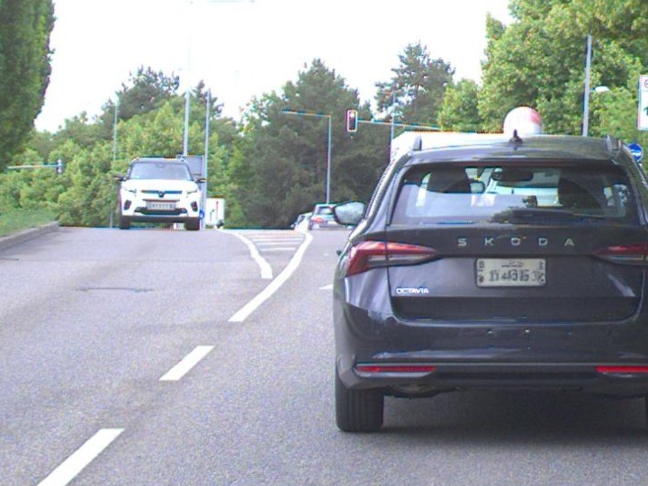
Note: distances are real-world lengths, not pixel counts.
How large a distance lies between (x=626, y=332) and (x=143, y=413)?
3.55 metres

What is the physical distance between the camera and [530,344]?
13.7m

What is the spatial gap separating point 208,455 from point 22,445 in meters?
1.00

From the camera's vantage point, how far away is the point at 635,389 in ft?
44.9

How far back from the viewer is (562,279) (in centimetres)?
1388

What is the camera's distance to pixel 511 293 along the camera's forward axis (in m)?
13.7

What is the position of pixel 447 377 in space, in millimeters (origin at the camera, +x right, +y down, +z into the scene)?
(552, 598, 13784)

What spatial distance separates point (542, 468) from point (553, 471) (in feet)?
0.86

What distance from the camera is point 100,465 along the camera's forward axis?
45.8 feet

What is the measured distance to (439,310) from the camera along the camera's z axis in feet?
45.5

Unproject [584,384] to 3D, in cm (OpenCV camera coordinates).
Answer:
(116, 63, 1373)

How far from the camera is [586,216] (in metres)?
13.8

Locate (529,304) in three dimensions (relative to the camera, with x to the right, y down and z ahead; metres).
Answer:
(0.92, 0.27, 13.79)

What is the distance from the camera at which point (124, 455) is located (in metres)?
14.4

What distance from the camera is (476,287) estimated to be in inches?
527
